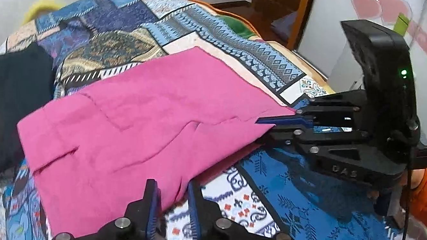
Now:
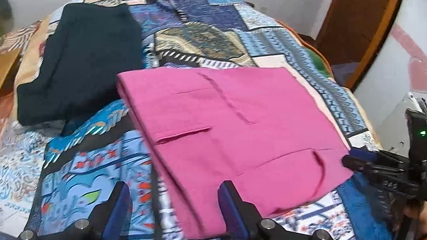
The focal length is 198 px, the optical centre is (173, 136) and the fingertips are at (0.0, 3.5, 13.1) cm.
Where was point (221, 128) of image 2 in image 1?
[91, 143]
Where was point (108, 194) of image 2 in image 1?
[26, 226]
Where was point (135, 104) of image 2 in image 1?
[23, 147]
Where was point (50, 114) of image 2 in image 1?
out of view
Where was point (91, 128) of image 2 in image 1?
[19, 172]
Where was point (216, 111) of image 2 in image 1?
[90, 128]
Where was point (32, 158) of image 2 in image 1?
out of view
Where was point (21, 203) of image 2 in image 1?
out of view
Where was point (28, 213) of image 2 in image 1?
out of view
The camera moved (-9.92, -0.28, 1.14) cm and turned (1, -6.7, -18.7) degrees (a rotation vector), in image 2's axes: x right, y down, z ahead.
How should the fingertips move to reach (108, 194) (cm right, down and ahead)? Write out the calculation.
Same point in image 1: (26, 226)
Lens distortion: too large to triangulate
Depth ≈ 14.8 cm
Right of the camera ≈ -5.2 cm
Down from the camera ≈ 4.7 cm
Offset = (right, down, depth) − fingertips = (-5.2, 4.7, 14.8) − (0.0, 3.5, 13.1) = (-5.2, 1.2, 1.7) cm
Is that point where the fingertips would close? no
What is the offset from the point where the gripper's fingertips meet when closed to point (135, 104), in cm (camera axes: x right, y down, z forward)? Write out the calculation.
Same point in image 1: (23, 147)
Lens distortion: too large to triangulate
Depth ≈ 17.0 cm
Right of the camera = (x − centre x) × depth / focal length = (135 − 173) × 17.0 / 198 = -3.3 cm
Down from the camera = (y − centre y) × depth / focal length = (104 − 136) × 17.0 / 198 = -2.7 cm
Offset = (right, down, depth) − fingertips = (-3.3, -2.7, 17.0) − (0.0, 3.5, 13.1) = (-3.3, -6.2, 3.9) cm
Is that point where the fingertips would close? no
